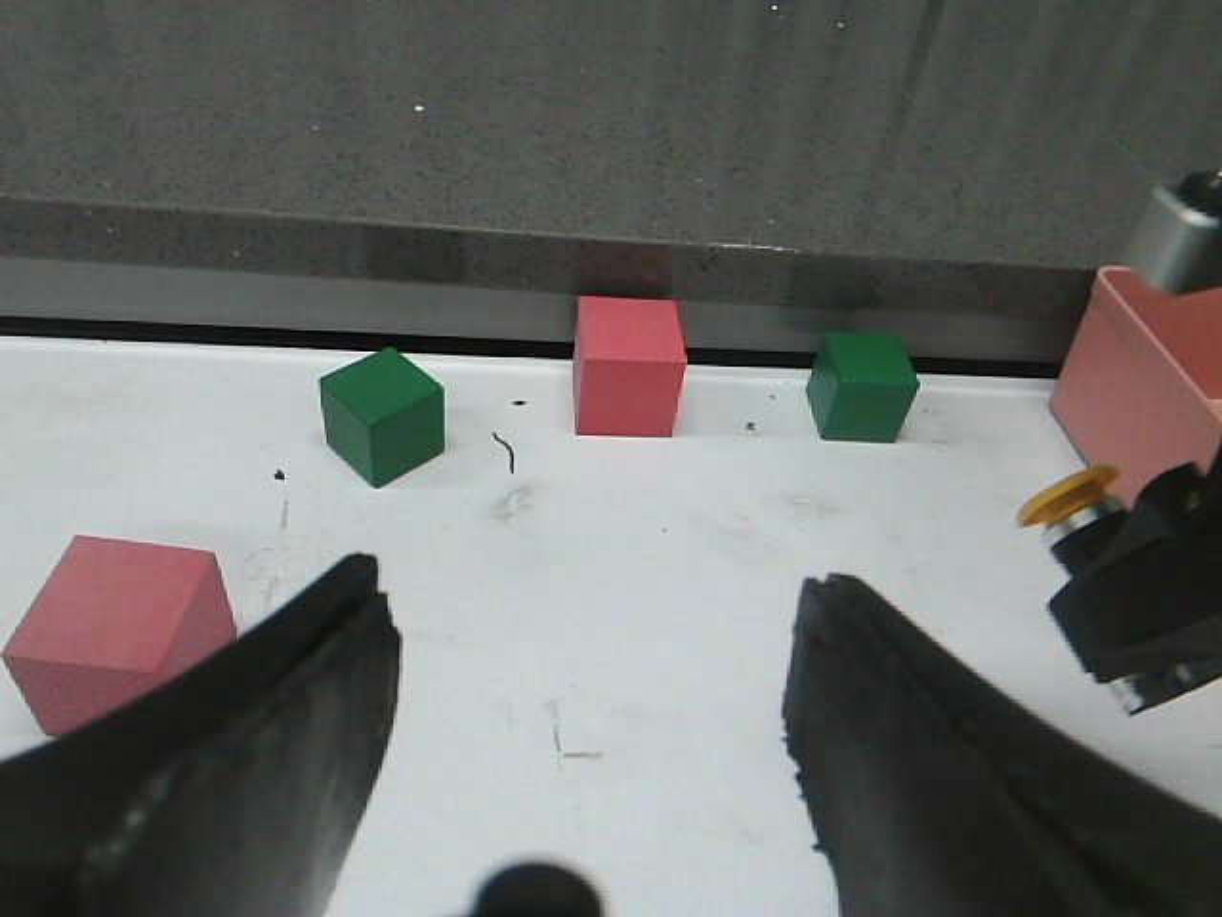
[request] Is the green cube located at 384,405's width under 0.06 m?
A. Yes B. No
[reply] B
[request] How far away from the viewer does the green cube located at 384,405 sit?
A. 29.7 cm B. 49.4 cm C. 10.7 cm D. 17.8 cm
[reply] B
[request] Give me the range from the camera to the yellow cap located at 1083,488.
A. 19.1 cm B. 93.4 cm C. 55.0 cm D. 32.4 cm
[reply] D
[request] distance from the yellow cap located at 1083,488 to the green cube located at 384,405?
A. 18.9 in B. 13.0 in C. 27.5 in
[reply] B
